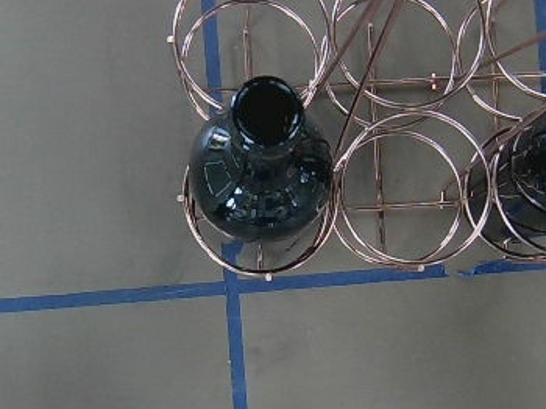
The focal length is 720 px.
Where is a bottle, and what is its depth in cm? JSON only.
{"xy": [262, 161], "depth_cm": 28.4}
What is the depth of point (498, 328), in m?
0.520
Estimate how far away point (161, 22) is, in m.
0.506
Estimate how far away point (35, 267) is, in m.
0.506
